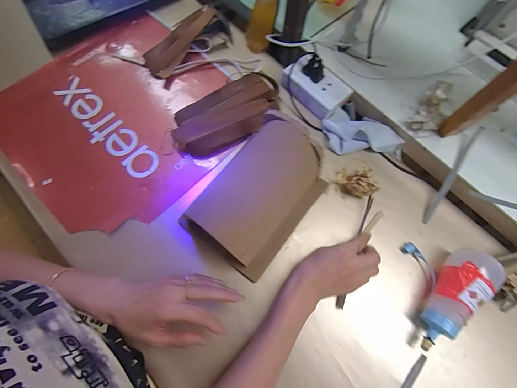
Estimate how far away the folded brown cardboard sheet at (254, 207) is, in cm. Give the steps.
Edge pixels: (310, 135), (215, 249)
Physical span: about 22.3 cm
Span in the image = sqrt((310 - 215)^2 + (249 - 135)^2) = 148 px
Focal length: about 260 px
Distance from the camera = focal length * physical span / span in the image = 260 * 22.3 / 148 = 39.2 cm
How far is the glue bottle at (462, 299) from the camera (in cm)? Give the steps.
Edge pixels: (499, 262), (421, 347)
Physical span: about 16.6 cm
Span in the image = sqrt((499 - 421)^2 + (347 - 262)^2) = 115 px
Distance from the camera = focal length * physical span / span in the image = 260 * 16.6 / 115 = 37.5 cm
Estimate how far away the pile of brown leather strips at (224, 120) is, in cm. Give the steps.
Edge pixels: (175, 144), (277, 88)
Physical span: about 21.6 cm
Span in the image = sqrt((277 - 175)^2 + (144 - 88)^2) = 116 px
Distance from the camera = focal length * physical span / span in the image = 260 * 21.6 / 116 = 48.4 cm
